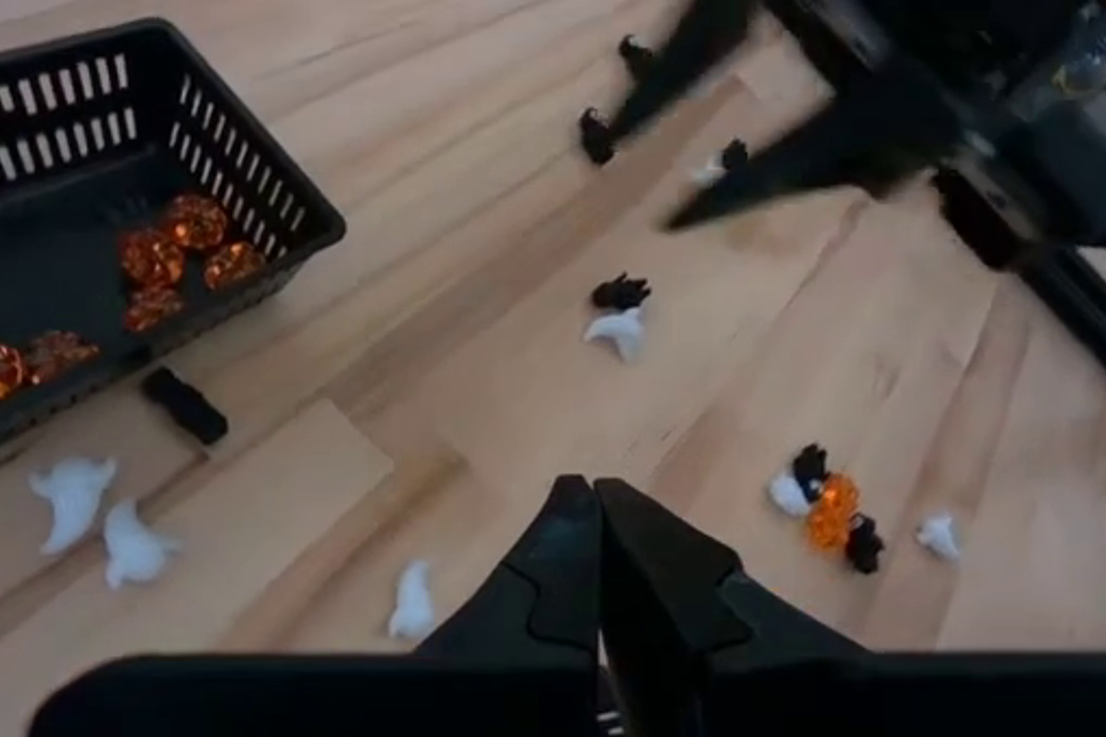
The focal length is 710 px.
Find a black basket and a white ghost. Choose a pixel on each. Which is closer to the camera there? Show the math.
Black basket: at (33, 146), depth ~ 26.0 cm
White ghost: at (72, 485), depth ~ 23.4 cm
Depths: 23.4 < 26.0
Closer: white ghost
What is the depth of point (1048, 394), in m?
0.552
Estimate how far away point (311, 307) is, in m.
0.306
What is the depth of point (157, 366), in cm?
26.6
